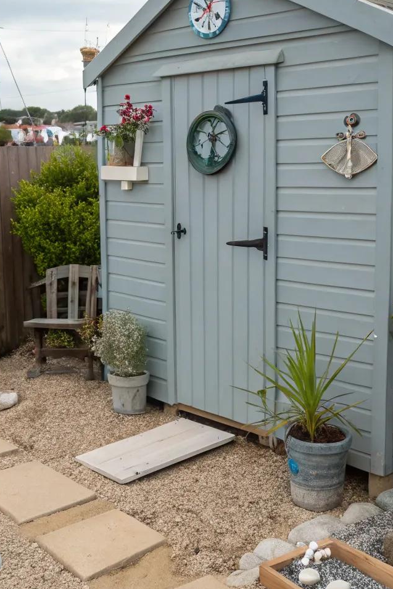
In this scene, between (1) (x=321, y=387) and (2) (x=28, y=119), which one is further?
(2) (x=28, y=119)

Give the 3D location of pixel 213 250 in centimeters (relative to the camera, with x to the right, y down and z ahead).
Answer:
(11, -29, 451)

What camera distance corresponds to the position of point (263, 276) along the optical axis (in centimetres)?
421

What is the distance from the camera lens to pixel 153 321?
5125 mm

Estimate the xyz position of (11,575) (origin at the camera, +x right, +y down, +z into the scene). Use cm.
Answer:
(-78, 119, 302)

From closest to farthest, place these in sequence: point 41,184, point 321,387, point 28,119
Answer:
point 321,387 → point 41,184 → point 28,119

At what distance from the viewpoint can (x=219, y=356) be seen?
459cm

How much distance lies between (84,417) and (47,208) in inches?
86.9

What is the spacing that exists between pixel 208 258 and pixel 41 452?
5.37 feet

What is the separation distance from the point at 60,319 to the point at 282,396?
8.53 ft

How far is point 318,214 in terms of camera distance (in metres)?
3.88

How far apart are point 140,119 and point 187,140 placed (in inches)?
19.3

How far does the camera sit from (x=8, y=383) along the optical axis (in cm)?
587

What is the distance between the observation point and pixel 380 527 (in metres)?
3.18

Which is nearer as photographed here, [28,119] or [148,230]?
[148,230]

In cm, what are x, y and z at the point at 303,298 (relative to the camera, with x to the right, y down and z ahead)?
(62, 2, 402)

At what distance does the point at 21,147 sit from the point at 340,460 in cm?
480

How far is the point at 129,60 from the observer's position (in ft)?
16.4

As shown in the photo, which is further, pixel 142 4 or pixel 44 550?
pixel 142 4

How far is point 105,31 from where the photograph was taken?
10.5 m

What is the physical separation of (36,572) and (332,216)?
7.50 ft

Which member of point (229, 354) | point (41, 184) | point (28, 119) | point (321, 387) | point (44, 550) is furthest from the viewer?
point (28, 119)

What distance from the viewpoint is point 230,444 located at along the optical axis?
4539 millimetres
